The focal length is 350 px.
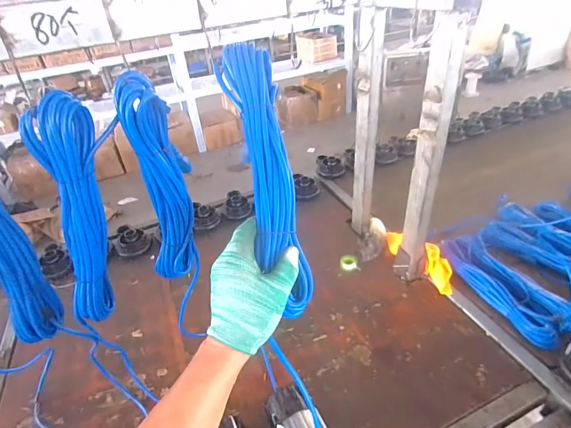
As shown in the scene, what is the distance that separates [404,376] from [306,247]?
1.584 feet

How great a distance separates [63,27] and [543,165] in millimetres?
1690

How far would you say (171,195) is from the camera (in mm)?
539

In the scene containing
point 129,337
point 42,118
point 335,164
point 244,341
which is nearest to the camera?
point 244,341

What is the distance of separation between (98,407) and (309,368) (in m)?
0.485

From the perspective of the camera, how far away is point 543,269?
3.121 ft

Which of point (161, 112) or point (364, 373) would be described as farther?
point (364, 373)

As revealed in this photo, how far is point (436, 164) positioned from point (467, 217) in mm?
543

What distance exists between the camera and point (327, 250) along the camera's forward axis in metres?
1.133

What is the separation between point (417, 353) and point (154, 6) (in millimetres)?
848

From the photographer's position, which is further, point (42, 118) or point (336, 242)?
point (336, 242)

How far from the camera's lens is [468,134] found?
1687 mm

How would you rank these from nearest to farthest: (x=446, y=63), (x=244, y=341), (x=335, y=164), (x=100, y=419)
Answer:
(x=244, y=341), (x=446, y=63), (x=100, y=419), (x=335, y=164)

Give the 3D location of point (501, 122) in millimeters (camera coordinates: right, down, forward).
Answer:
(1073, -456, 1757)

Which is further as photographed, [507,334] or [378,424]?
[507,334]

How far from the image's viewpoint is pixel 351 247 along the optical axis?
1.136m

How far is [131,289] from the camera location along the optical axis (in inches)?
43.79

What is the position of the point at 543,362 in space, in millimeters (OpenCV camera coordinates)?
(562, 323, 771)

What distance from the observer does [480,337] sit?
84.1 cm

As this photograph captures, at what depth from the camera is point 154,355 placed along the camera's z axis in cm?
89.8

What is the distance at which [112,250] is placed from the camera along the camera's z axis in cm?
123.1

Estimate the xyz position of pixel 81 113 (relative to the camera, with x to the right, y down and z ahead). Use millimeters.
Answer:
(-265, -130, 455)

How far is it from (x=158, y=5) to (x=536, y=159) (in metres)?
1.627
